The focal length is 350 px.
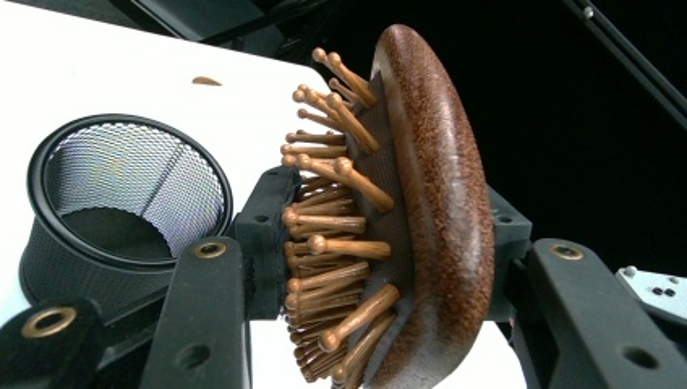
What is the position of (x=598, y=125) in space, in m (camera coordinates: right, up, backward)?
(0.712, 0.193, -0.973)

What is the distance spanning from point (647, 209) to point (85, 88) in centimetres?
120.6

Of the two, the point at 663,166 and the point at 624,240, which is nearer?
the point at 663,166

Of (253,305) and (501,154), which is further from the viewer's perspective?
(501,154)

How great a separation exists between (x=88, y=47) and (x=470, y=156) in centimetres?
40.2

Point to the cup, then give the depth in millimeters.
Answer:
(122, 201), 240 millimeters

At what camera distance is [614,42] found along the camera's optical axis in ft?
3.023

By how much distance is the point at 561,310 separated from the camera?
0.061 m

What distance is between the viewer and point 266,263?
83 mm

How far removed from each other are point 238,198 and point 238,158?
0.051m

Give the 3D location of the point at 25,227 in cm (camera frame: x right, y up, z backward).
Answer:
(-19.6, -2.0, -21.5)

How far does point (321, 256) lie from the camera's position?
3.38 inches

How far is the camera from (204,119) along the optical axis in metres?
0.359

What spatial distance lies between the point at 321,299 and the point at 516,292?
0.150 feet

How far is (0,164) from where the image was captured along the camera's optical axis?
22.5cm

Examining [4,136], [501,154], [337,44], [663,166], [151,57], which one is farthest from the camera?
[337,44]

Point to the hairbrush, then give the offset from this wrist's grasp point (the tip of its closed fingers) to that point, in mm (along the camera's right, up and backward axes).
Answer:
(438,201), offset (8, 1, 47)

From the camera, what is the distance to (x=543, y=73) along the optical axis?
104.2 centimetres

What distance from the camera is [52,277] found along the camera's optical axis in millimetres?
179
